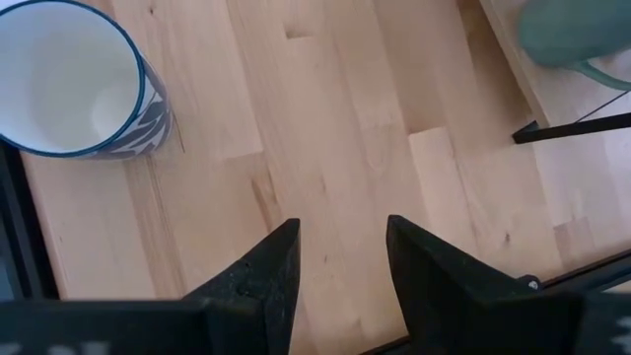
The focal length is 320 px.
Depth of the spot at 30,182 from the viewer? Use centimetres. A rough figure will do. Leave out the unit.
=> 26
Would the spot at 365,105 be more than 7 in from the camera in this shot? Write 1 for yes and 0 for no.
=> 1
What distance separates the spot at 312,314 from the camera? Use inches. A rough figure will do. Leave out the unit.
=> 12
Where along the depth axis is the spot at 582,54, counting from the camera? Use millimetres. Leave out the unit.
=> 260
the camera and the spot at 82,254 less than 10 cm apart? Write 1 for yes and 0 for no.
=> 0
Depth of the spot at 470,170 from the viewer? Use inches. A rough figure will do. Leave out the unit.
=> 13
